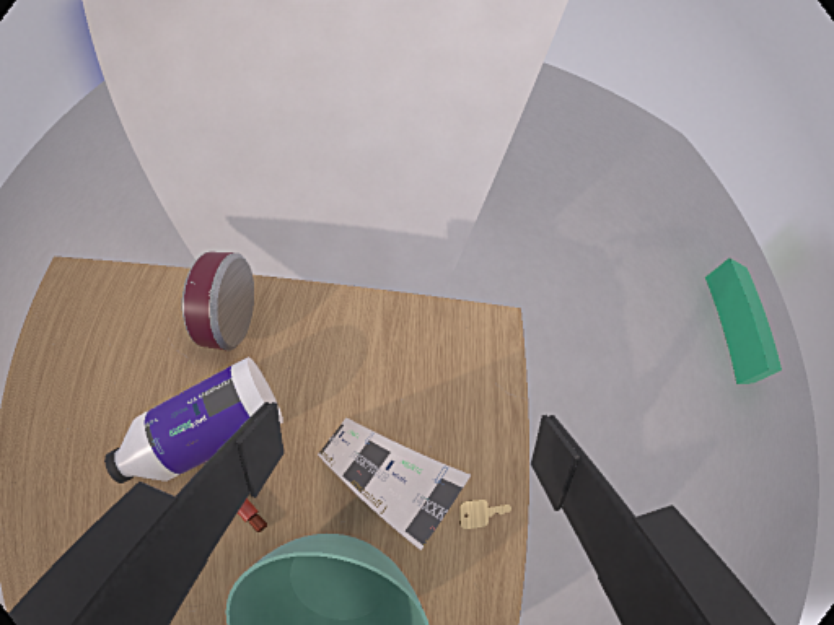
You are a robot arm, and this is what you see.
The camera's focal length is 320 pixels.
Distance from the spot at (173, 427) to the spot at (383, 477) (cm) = 16
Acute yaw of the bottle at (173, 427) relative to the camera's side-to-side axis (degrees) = 33
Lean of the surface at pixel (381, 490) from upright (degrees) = 30
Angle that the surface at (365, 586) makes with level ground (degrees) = 0
